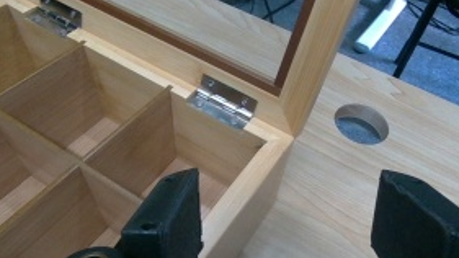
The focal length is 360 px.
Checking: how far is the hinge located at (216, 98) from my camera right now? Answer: Roughly 8.2 inches
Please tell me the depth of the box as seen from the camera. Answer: Roughly 9.2 inches
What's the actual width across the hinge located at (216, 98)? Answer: Roughly 0.7 inches
